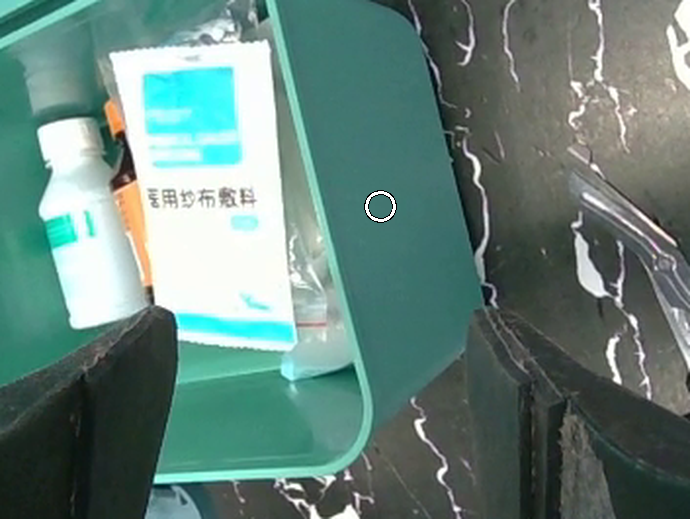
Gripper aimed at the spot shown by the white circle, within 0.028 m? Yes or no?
no
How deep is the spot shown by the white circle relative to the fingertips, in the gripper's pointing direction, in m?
0.079
